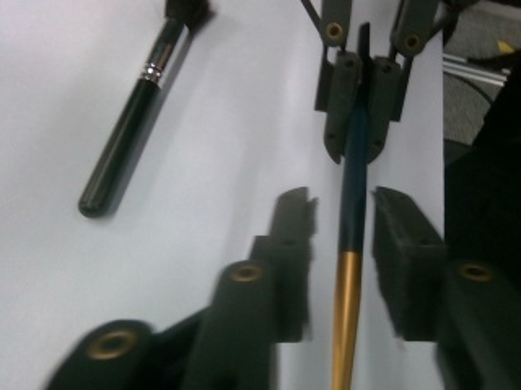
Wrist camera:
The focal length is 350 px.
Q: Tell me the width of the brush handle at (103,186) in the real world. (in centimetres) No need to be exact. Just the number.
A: 1
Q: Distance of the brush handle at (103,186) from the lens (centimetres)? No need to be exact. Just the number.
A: 16
